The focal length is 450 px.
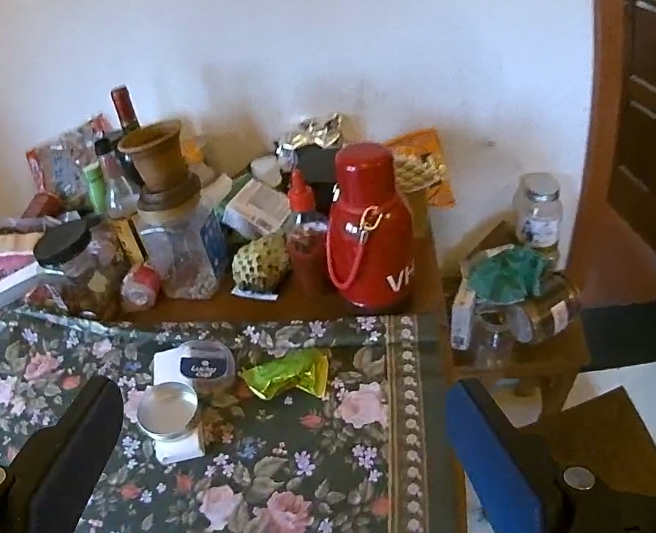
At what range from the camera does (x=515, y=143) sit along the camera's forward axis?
75.8 cm

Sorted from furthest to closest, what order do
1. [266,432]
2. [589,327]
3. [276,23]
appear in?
[589,327], [276,23], [266,432]

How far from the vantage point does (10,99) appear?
2.409 feet

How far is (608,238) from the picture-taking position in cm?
163.9

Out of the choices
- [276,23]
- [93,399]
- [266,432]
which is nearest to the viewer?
[93,399]

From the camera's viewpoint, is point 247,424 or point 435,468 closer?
point 435,468

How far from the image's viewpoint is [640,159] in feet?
4.813

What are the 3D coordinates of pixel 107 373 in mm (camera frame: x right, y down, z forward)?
(-287, 142, 532)

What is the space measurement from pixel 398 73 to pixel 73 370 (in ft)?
2.238

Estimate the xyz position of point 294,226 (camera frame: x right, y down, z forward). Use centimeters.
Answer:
(-4.2, -5.0, 55.8)

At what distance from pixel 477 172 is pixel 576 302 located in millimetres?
307

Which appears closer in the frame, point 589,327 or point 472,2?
point 472,2

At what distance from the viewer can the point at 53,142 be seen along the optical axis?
2.596 ft

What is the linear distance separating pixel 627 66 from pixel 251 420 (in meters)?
1.832

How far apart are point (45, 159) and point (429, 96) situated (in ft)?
2.566

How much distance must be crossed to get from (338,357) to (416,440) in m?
0.140

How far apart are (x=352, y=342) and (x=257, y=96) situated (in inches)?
18.43

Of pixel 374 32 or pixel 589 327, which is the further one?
pixel 589 327

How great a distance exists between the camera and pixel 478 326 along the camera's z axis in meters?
0.783

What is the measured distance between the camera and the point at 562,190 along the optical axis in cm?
80.8

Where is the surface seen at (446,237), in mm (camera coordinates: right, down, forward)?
(244, -58, 905)

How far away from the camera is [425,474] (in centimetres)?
38.2

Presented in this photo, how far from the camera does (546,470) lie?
0.074m
